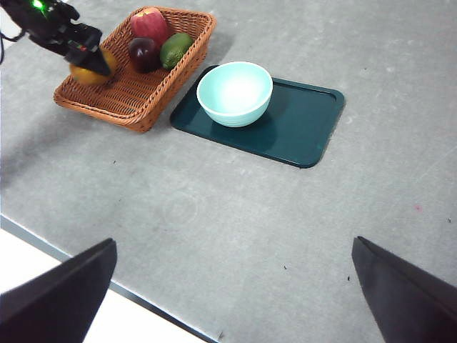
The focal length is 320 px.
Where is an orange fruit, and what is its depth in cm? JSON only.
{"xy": [90, 73], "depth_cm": 56.4}
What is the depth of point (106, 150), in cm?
54.9
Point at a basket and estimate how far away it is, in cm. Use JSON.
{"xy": [136, 93], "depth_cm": 60.7}
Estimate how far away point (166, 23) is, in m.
0.663
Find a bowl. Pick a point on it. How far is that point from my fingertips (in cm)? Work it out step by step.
Where the fingertips would meet: pixel (236, 247), depth ≈ 12.3 cm
Bowl: pixel (234, 93), depth ≈ 54.7 cm
Forward = object depth − fingertip depth = 54.7 − 12.3 = 42.4 cm
Right of the fingertips ≈ -0.1 cm
Down from the fingertips ≈ -16.1 cm
Distance = √(forward² + right² + down²) = √(42.4² + (-0.1)² + (-16.1)²) = 45.4 cm
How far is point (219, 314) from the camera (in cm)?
37.8
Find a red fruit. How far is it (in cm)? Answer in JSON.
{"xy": [149, 23], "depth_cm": 61.5}
